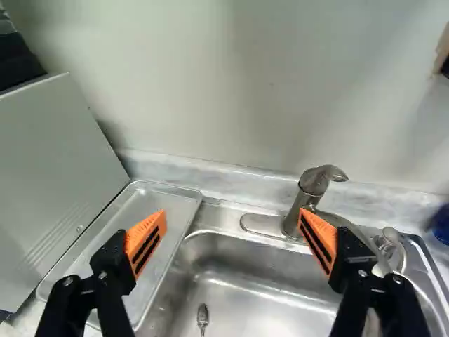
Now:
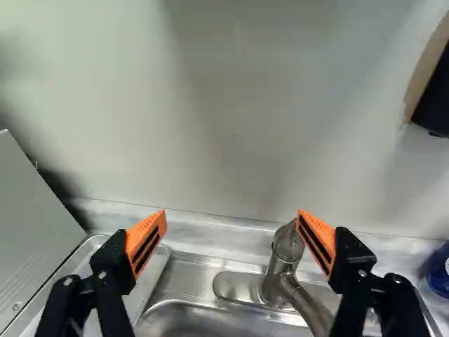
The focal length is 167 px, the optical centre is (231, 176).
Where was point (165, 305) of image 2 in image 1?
[201, 233]
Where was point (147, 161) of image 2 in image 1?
[187, 111]
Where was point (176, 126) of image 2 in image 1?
[218, 74]
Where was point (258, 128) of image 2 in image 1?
[295, 76]
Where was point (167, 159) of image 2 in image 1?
[205, 108]
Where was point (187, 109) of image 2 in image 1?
[230, 57]
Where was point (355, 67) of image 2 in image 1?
[394, 15]
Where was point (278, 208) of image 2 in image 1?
[302, 159]
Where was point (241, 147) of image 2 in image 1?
[276, 97]
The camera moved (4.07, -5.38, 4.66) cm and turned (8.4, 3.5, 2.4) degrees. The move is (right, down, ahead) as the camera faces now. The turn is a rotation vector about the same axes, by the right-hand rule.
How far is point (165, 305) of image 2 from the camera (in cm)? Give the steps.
Match in image 1: (201, 233)
Lens distortion: small
With the camera's turn undone = (201, 233) rotated by (-8.4, -3.5, -2.4) degrees = (191, 265)
Disparity in y = 265 − 305 = -40 px
Pixels from centre = 265 − 176 = 89 px
Depth = (focal length × move down − pixels from centre × move ahead) / disparity = (167 × (-5.38) − 89 × 4.66) / (-40) = (-898.46 − 414.74) / (-40) = -1313.2 / (-40) = 32.8 cm
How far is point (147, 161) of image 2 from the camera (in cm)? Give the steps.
Match in image 1: (187, 111)
Lens distortion: small
With the camera's turn undone = (187, 111) rotated by (-8.4, -3.5, -2.4) degrees = (176, 139)
Disparity in x = 176 − 147 = 29 px
Pixels from centre = 176 − 231 = -55 px
Depth = (focal length × move right − pixels from centre × move ahead) / disparity = (167 × 4.07 − (-55) × 4.66) / 29 = (679.69 − (-256.3)) / 29 = 935.99 / 29 = 32.3 cm
